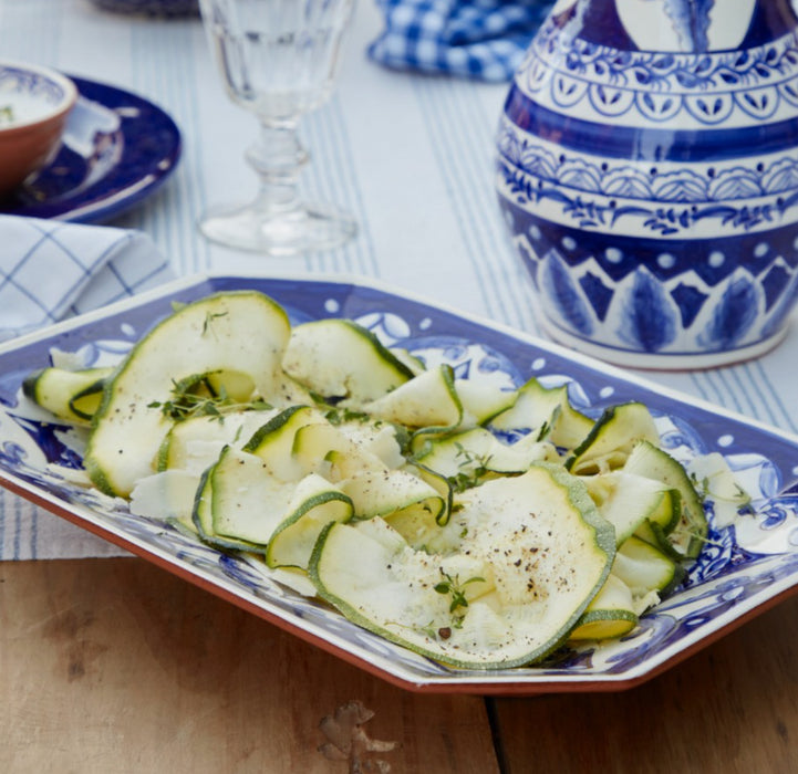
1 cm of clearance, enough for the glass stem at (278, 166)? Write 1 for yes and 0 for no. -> 0
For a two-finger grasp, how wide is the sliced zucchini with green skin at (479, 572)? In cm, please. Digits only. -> 5.0
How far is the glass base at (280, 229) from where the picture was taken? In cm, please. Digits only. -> 89.3
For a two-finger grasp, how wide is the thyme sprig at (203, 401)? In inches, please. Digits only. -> 0.5
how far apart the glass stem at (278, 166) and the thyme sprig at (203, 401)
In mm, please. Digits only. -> 261
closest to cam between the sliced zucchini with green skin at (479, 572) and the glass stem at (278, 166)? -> sliced zucchini with green skin
